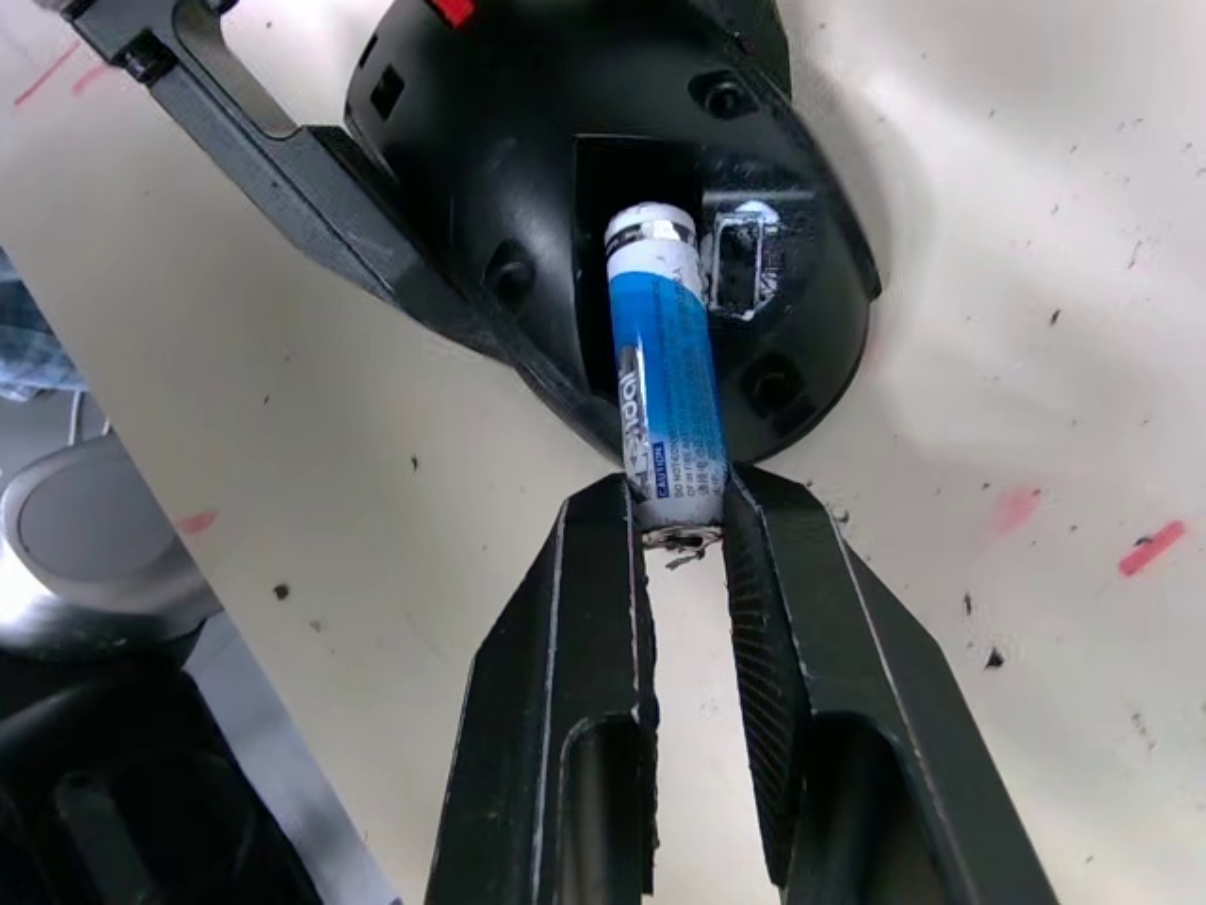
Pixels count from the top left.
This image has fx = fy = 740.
the depth at the battery in centimetres? Number only. 9.3
